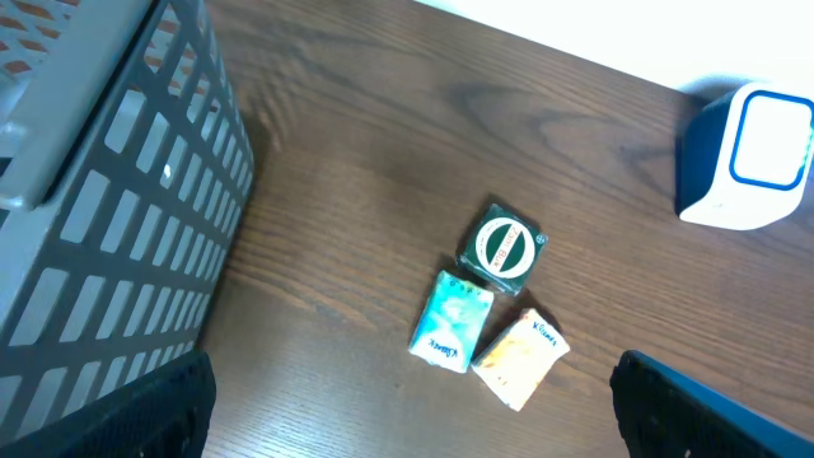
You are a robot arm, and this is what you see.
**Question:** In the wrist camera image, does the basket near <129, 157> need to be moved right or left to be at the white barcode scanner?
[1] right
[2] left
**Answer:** [1]

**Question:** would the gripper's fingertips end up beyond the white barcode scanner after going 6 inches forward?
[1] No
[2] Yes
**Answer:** [1]

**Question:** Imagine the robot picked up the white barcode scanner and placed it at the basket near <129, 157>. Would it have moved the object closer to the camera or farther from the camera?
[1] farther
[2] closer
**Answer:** [2]

